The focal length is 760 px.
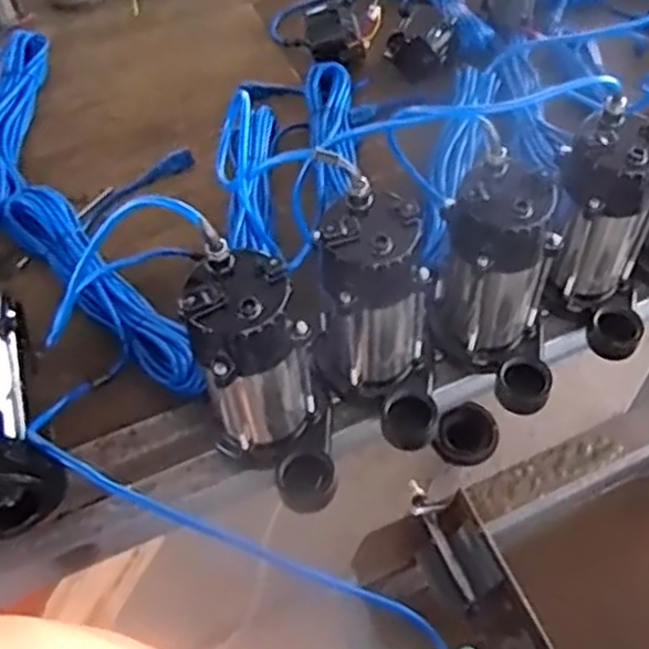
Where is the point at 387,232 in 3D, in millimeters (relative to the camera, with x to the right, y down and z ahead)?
(56, -82, 651)

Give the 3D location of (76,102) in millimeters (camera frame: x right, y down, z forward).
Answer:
(-368, -338, 1140)

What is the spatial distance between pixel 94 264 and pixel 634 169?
0.585 metres

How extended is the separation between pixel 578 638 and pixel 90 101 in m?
1.088

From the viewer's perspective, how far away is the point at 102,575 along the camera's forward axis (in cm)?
143.2

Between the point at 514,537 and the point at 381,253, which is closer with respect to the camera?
the point at 381,253

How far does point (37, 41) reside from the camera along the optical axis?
1.132 metres

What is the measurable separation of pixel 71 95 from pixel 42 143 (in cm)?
12.1

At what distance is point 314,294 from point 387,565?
28.0cm

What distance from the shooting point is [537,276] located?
73.5cm

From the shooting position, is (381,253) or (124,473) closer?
(381,253)

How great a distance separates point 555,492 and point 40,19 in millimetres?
1084

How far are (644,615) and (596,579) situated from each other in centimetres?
9.0

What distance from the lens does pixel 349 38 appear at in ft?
3.584

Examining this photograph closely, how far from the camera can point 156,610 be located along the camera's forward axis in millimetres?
1534

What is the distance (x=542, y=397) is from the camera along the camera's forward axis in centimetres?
77.4

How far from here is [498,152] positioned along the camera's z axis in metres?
0.663

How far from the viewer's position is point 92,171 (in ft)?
3.414

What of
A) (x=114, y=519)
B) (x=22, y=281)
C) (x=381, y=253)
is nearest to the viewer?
(x=381, y=253)

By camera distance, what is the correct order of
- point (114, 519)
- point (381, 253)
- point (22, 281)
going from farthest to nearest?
point (22, 281) → point (114, 519) → point (381, 253)

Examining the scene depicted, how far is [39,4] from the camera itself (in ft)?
4.094

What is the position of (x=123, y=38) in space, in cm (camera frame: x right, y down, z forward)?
(-32.6, -47.3, 123.0)

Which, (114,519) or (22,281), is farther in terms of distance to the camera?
(22,281)
